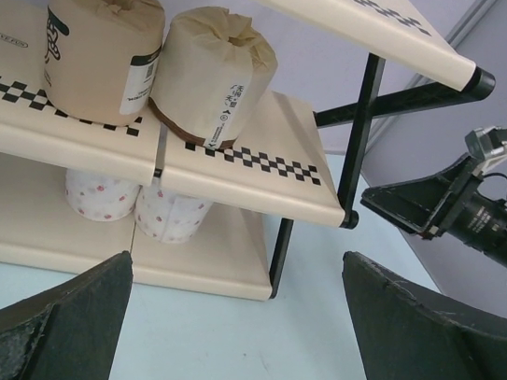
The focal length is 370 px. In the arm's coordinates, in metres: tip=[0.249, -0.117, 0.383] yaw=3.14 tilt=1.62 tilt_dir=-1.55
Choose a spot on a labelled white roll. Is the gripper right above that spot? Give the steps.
Labelled white roll: at (169, 217)
Where the gripper would land: below the picture
Offset right in the picture ≈ 0.010 m
Offset up in the picture ≈ 0.271 m
Picture right, in the arm's axes = (cos(yaw), sin(yaw)) = (cos(3.14), sin(3.14)) = (-1.000, 0.002)
Picture up, in the arm's axes = (-sin(yaw), cos(yaw)) = (-0.002, -1.000)
Move = offset right × picture right + offset up × picture up = 0.010 × (-1.000, 0.002) + 0.271 × (-0.002, -1.000) = (-0.011, -0.271) m
Target = tip + move = (0.249, -0.117) + (-0.011, -0.271) = (0.238, -0.388) m
Distance to move = √((-0.011)² + (-0.271)²) = 0.271 m
Lined up (within 0.02 m)? 0.271 ≥ 0.02, so no
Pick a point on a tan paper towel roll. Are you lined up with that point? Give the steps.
Tan paper towel roll: at (103, 30)
Where the gripper would land: below the picture
Offset right in the picture ≈ -0.108 m
Offset up in the picture ≈ 0.252 m
Picture right, in the arm's axes = (cos(yaw), sin(yaw)) = (cos(3.14), sin(3.14)) = (-1.000, 0.002)
Picture up, in the arm's axes = (-sin(yaw), cos(yaw)) = (-0.002, -1.000)
Move = offset right × picture right + offset up × picture up = -0.108 × (-1.000, 0.002) + 0.252 × (-0.002, -1.000) = (0.107, -0.252) m
Target = tip + move = (0.249, -0.117) + (0.107, -0.252) = (0.356, -0.369) m
Distance to move = √(0.107² + (-0.252)²) = 0.274 m
Lined up (within 0.02 m)? 0.274 ≥ 0.02, so no
